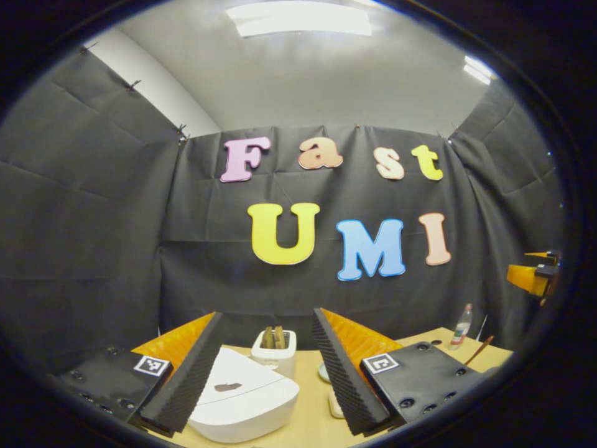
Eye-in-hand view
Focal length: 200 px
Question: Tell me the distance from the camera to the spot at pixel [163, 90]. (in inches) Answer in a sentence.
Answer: It's about 52.8 inches away.

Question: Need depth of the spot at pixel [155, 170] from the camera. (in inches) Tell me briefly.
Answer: Roughly 35.3 inches.

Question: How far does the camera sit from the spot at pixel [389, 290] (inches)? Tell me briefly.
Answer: Around 31.8 inches.

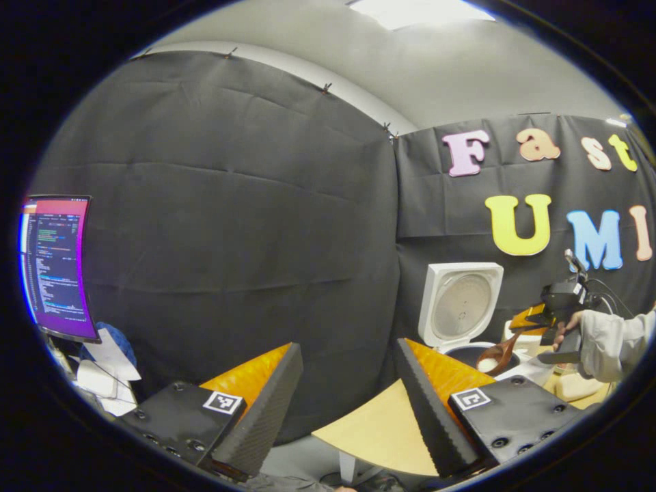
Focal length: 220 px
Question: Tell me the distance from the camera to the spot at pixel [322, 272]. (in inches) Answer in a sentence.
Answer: It's about 34.1 inches away.

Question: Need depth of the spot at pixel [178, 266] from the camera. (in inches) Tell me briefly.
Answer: Roughly 20.1 inches.

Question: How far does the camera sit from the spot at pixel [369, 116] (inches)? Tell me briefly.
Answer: Around 47.1 inches.

